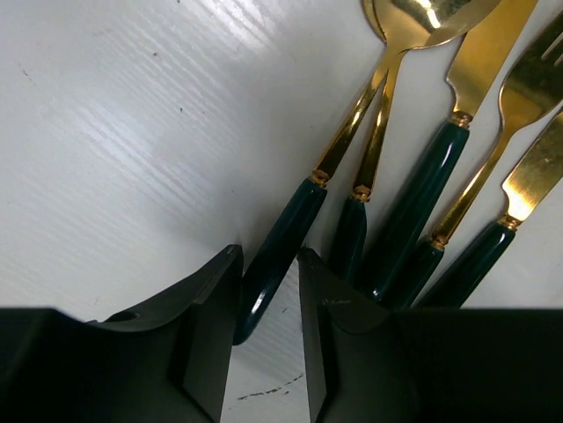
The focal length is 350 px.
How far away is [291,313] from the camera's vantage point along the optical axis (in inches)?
6.42

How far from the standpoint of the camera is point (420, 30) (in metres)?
0.115

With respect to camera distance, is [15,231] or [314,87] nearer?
[314,87]

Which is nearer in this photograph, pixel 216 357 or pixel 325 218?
pixel 216 357

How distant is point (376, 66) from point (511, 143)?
0.201ft

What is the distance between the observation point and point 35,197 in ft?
0.463

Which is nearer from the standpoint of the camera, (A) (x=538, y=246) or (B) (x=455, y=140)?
(B) (x=455, y=140)

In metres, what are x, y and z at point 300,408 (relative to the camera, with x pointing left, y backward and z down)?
(-0.010, -0.188, 0.106)

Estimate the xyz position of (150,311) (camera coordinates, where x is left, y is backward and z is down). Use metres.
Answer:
(0.029, -0.077, 0.022)

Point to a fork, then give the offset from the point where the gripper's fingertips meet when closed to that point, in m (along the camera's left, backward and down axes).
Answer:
(518, 97), offset (-0.092, 0.026, -0.059)

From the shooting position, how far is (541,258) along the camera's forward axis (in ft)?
0.495

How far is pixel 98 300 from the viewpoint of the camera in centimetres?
16.1

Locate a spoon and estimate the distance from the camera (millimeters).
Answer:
(340, 144), 131 millimeters

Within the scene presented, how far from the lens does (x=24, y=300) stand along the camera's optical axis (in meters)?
0.161

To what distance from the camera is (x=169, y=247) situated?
0.490 ft

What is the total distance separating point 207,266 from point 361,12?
9.9cm

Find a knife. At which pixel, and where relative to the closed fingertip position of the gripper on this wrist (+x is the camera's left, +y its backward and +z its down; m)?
[457,97], offset (-0.069, 0.026, -0.059)

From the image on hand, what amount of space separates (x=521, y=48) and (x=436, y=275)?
9.2cm

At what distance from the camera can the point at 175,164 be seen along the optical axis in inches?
5.33

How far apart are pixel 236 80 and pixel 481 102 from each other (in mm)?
89
